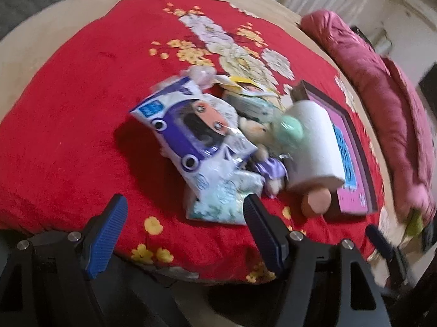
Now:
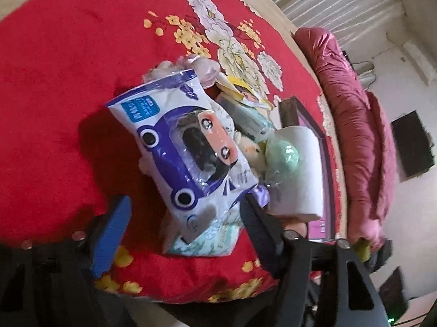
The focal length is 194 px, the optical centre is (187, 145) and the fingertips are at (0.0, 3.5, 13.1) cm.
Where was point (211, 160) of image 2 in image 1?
[207, 132]
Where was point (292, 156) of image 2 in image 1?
[292, 125]
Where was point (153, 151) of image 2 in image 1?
[163, 133]
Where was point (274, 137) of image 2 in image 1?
[276, 114]
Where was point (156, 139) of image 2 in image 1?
[164, 125]
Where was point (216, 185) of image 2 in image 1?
[216, 151]
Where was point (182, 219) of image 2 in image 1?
[193, 180]
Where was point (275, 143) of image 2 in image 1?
[278, 120]
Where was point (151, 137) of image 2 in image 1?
[160, 124]
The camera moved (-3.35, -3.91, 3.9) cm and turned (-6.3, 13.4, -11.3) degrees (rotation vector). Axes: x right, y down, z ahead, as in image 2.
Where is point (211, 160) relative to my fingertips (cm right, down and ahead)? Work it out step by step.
Match in image 1: (207, 132)
Lens distortion: small
Without the rotation = (207, 132) rotated by (6.3, -13.4, 11.3) degrees = (166, 110)
Shift in y = 110 - 160 = -50 px
Pixels from centre = 110 - 145 = -35 px
Depth = (focal length * move down - pixels from centre * move ahead) / shift = (194 * (-3.91) - (-35) * 3.9) / (-50) = (-758.54 - (-136.5)) / (-50) = -622.04 / (-50) = 12.4 cm
Right of the camera = (x - centre x) * depth / focal length = (211 - 187) * 12.4 / 194 = 1.5 cm
Down from the camera = (y - centre y) * depth / focal length = (160 - 145) * 12.4 / 194 = 1.0 cm
From the fingertips = (right, down, depth) - fingertips = (1.5, 1.0, 12.4) - (0.0, 3.5, 13.1) = (1.5, -2.5, -0.7) cm
Would the fingertips close on that exact spot? no
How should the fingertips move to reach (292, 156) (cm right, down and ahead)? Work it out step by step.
Match in image 1: (292, 125)
Lens distortion: significant, but it mostly cancels in the depth
Without the rotation = (292, 125) rotated by (6.3, -13.4, 11.3) degrees = (244, 121)
Shift in x = 244 - 292 = -48 px
Pixels from centre = 244 - 187 = 57 px
Depth = (focal length * move right - pixels from centre * move ahead) / shift = (194 * (-3.35) - 57 * 3.9) / (-48) = (-649.9 - 222.3) / (-48) = -872.2 / (-48) = 18.2 cm
Right of the camera ~ 11.0 cm
Down from the camera ~ 1.1 cm
From the fingertips = (right, down, depth) - fingertips = (11.0, 1.1, 18.2) - (0.0, 3.5, 13.1) = (11.0, -2.4, 5.1) cm
Would the fingertips close on that exact spot? no
